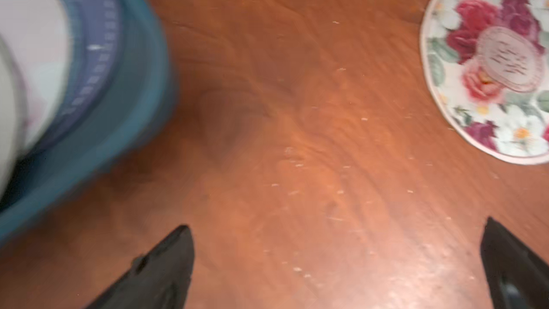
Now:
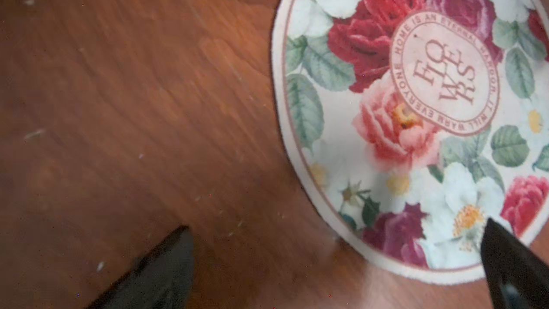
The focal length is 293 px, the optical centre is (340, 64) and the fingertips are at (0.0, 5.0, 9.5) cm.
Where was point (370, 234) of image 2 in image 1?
[468, 129]
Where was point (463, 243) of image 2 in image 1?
[518, 145]
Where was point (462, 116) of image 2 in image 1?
[518, 82]
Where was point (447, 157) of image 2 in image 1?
[509, 101]
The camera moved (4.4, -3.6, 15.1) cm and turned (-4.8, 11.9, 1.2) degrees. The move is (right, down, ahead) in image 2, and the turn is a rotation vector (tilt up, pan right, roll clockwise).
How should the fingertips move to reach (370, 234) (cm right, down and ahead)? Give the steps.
Same point in image 1: (468, 129)
Lens distortion: small
Corrected for the turn = (468, 129) rotated by (4.8, -11.9, -1.2) degrees = (400, 98)
Disparity in y = 98 - 234 = -136 px
Pixels from centre = 98 - 64 = 34 px
Depth = (focal length * move down - pixels from centre * move ahead) / disparity = (293 * (-3.6) - 34 * 15.1) / (-136) = (-1054.8 - 513.4) / (-136) = -1568.2 / (-136) = 11.5 cm
Right of the camera ~ 1.2 cm
Down from the camera ~ 6.2 cm
Offset = (right, down, depth) - fingertips = (1.2, 6.2, 11.5) - (0.0, 5.0, 9.5) = (1.2, 1.2, 2.0) cm
Between the fingers? no
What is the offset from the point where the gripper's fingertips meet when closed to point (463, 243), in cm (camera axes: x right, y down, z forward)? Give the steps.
Same point in image 1: (518, 145)
Lens distortion: small
Corrected for the turn = (518, 145) rotated by (4.8, -11.9, -1.2) degrees = (442, 110)
Disparity in y = 110 - 243 = -133 px
Pixels from centre = 110 - 64 = 46 px
Depth = (focal length * move down - pixels from centre * move ahead) / disparity = (293 * (-3.6) - 46 * 15.1) / (-133) = (-1054.8 - 694.6) / (-133) = -1749.4 / (-133) = 13.2 cm
Right of the camera ~ 5.5 cm
Down from the camera ~ 7.6 cm
Offset = (right, down, depth) - fingertips = (5.5, 7.6, 13.2) - (0.0, 5.0, 9.5) = (5.5, 2.6, 3.7) cm
Between the fingers? no
